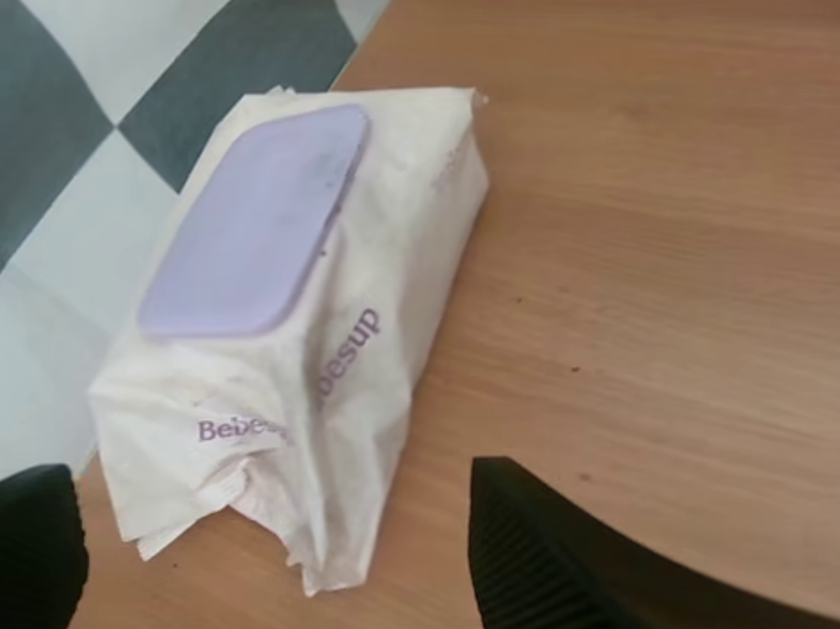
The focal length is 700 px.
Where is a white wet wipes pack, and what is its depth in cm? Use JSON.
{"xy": [271, 419], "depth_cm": 23.4}
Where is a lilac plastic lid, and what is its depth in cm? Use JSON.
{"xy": [232, 273], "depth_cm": 23.5}
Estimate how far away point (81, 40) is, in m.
0.284
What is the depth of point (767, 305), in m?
0.267
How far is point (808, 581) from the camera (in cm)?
21.7
